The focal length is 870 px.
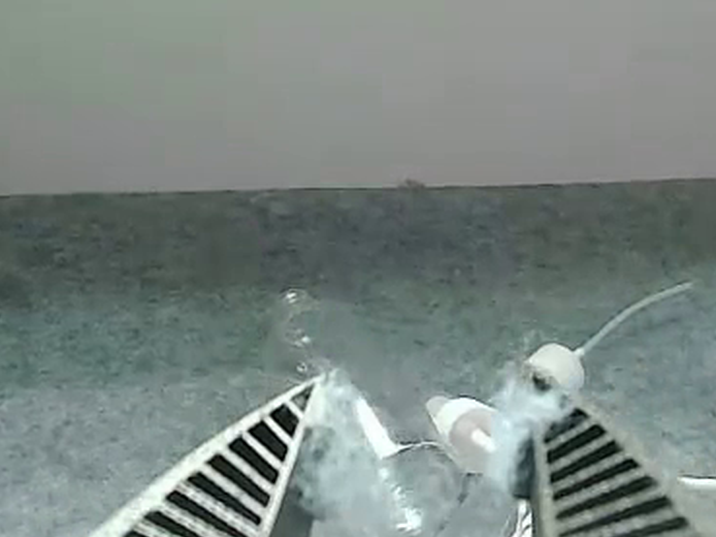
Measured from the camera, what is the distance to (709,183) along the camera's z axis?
0.581m

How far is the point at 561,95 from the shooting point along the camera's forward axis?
0.524 m

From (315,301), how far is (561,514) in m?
0.304

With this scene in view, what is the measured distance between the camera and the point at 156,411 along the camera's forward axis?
1.090ft

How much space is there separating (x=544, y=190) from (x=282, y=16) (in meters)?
0.196

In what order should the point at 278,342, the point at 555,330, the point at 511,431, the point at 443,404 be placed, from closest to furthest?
1. the point at 511,431
2. the point at 443,404
3. the point at 278,342
4. the point at 555,330

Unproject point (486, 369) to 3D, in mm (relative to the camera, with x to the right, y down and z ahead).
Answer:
(55, 44, 377)

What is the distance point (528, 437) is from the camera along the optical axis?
124 millimetres

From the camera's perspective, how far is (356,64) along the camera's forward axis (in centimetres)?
47.8

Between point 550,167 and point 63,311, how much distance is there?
1.020 ft

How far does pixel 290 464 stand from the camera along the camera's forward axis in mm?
113

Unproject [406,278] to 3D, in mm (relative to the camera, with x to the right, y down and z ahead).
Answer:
(24, 5, 434)

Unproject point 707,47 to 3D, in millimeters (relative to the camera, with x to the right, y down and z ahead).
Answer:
(215, -136, 534)

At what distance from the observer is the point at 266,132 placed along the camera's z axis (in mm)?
485

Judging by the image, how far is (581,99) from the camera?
1.738ft

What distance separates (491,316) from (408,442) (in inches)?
4.02

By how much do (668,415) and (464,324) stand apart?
9.7cm

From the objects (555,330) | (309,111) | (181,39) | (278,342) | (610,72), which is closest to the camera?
(278,342)

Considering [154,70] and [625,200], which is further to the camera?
[625,200]

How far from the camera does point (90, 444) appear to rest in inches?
12.35

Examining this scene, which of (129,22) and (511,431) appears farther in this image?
(129,22)

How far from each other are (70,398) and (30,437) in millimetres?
23
